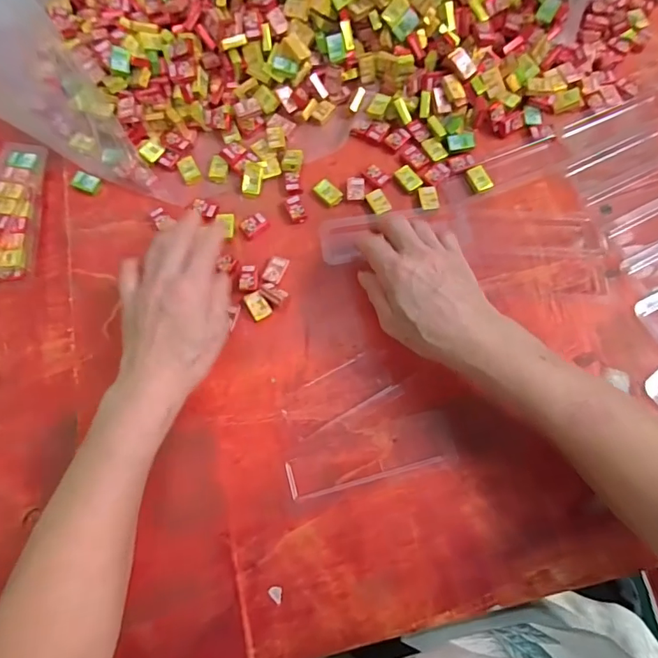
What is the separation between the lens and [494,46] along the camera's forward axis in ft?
1.518

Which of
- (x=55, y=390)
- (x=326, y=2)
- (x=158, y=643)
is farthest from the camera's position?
(x=326, y=2)

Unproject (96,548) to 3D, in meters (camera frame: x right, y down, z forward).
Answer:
(-0.144, 0.136, 0.285)

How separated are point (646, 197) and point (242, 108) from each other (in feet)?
1.316

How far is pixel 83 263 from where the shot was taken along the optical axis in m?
0.432

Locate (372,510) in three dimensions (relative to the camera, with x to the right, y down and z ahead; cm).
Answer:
(3.4, 14.1, 35.7)

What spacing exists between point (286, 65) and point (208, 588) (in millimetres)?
466

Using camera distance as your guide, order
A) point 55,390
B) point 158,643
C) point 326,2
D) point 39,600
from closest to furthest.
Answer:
point 39,600
point 158,643
point 55,390
point 326,2

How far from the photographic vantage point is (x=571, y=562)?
1.123ft

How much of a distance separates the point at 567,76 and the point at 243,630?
58.5cm

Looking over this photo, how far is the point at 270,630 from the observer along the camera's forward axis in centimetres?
33.2

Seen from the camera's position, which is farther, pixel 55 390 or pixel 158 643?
pixel 55 390

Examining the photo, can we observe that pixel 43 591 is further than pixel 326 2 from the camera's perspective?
No

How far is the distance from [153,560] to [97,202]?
33.4cm

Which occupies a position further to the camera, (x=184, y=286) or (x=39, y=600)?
(x=184, y=286)

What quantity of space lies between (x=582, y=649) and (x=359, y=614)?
145mm

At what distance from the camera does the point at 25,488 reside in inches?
14.51

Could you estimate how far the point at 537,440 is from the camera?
0.358 m

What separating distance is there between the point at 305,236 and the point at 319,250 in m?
0.020

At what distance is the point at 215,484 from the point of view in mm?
361

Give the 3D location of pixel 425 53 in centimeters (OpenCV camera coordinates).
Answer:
(9.8, -28.1, 46.8)

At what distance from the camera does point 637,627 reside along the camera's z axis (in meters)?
0.383

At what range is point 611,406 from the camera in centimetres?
29.4
